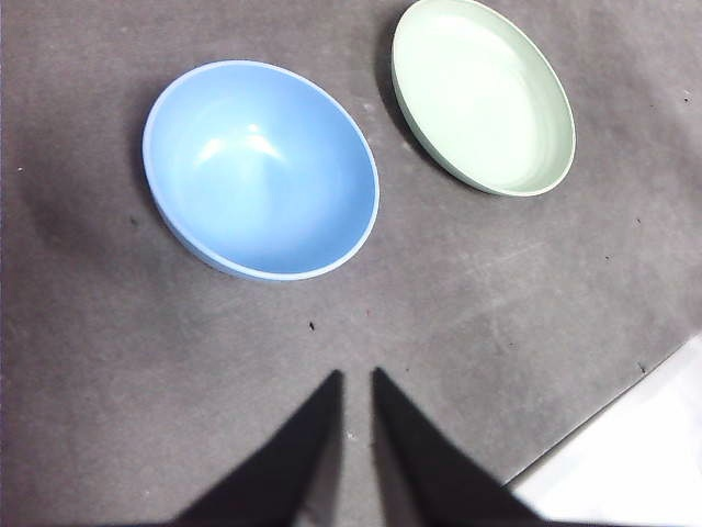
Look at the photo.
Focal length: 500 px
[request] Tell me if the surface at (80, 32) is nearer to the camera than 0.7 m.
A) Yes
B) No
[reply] A
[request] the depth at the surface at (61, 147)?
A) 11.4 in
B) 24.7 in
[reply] A
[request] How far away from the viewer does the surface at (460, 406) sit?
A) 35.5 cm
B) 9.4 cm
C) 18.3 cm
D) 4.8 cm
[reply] A
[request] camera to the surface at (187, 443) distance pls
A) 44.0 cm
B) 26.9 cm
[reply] B
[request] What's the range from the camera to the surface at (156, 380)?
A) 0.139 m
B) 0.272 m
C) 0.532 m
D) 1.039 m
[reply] B
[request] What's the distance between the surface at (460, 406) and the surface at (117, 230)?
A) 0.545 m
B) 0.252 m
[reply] B
